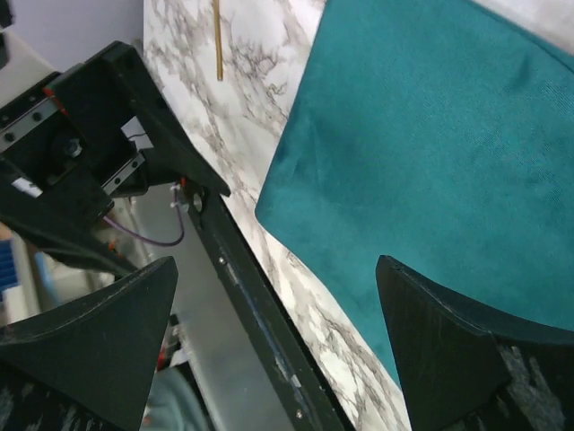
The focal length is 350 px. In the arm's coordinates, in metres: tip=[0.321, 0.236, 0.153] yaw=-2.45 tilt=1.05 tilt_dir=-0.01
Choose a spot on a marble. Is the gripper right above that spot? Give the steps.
Marble: pixel (234, 117)
Going straight down, the gripper lands at: (436, 214)
Offset right in the image: about -0.270 m
Offset up in the image: about 0.060 m
Image right, in the arm's axes = (cos(yaw), sin(yaw)) = (cos(-2.45), sin(-2.45)) = (-0.770, -0.638)
Image up, in the arm's axes = (-sin(yaw), cos(yaw)) = (0.638, -0.770)
Move = offset right * image right + offset up * image up = -0.270 * (-0.770, -0.638) + 0.060 * (0.638, -0.770) = (0.246, 0.126) m
Target = tip + move = (0.321, 0.236) + (0.246, 0.126) = (0.567, 0.362) m
Length of the move = sqrt(0.246^2 + 0.126^2) = 0.276 m
Lined up (within 0.02 m)? 0.276 >= 0.02, so no
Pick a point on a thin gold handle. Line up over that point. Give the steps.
Thin gold handle: pixel (220, 54)
Going straight down, the gripper lands at: (436, 214)
Offset right in the image: about -0.286 m
Offset up in the image: about 0.131 m
Image right, in the arm's axes = (cos(yaw), sin(yaw)) = (cos(-2.45), sin(-2.45)) = (-0.770, -0.638)
Image up, in the arm's axes = (-sin(yaw), cos(yaw)) = (0.638, -0.770)
Move = offset right * image right + offset up * image up = -0.286 * (-0.770, -0.638) + 0.131 * (0.638, -0.770) = (0.304, 0.082) m
Target = tip + move = (0.321, 0.236) + (0.304, 0.082) = (0.625, 0.318) m
Length of the move = sqrt(0.304^2 + 0.082^2) = 0.315 m
Lined up already (within 0.02 m)? 0.315 >= 0.02, so no
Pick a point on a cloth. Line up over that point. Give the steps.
Cloth: pixel (425, 153)
Going straight down, the gripper lands at: (436, 214)
Offset right in the image: about -0.011 m
Offset up in the image: about 0.037 m
Image right, in the arm's axes = (cos(yaw), sin(yaw)) = (cos(-2.45), sin(-2.45)) = (-0.770, -0.638)
Image up, in the arm's axes = (-sin(yaw), cos(yaw)) = (0.638, -0.770)
Move = offset right * image right + offset up * image up = -0.011 * (-0.770, -0.638) + 0.037 * (0.638, -0.770) = (0.032, -0.021) m
Target = tip + move = (0.321, 0.236) + (0.032, -0.021) = (0.353, 0.215) m
Length of the move = sqrt(0.032^2 + (-0.021)^2) = 0.038 m
Lined up already (within 0.02 m)? 0.038 >= 0.02, so no
